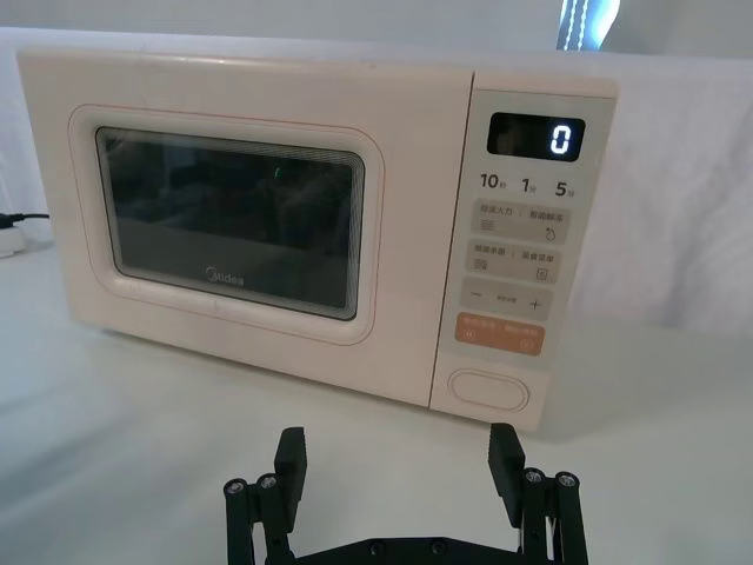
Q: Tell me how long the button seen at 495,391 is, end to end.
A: 0.055m.
